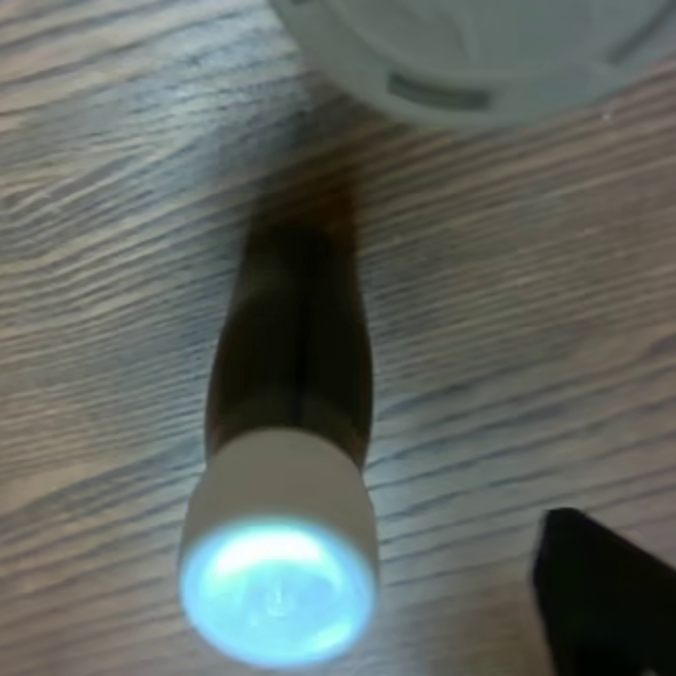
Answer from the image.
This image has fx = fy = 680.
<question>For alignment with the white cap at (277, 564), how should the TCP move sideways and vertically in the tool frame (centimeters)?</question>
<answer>right: 0.5 cm; down: 0.1 cm</answer>
